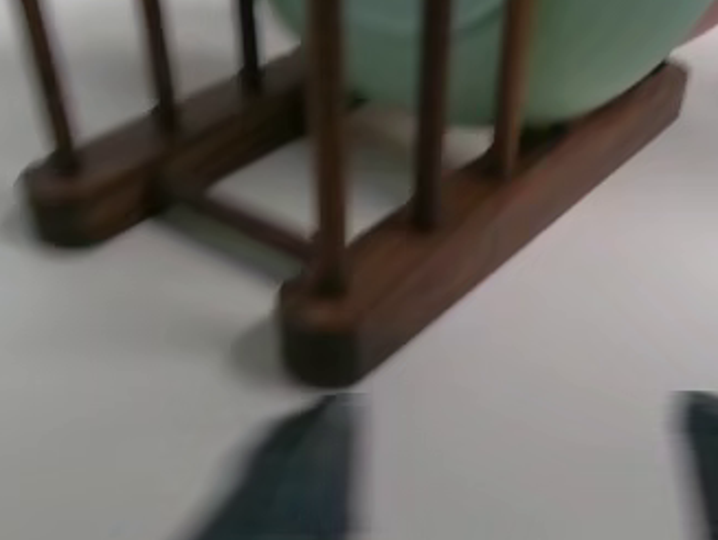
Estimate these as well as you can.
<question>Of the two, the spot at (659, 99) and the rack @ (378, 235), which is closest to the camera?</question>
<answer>the rack @ (378, 235)</answer>
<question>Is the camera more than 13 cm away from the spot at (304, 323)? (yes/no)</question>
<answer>Yes.</answer>
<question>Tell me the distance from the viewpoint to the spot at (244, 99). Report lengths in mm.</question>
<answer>296 mm, roughly.</answer>
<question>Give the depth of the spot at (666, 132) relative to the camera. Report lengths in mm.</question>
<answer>I'd say 319 mm.</answer>
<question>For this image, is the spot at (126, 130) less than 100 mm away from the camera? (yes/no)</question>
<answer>No.</answer>
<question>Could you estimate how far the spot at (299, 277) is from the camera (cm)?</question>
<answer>It's 20.9 cm away.</answer>
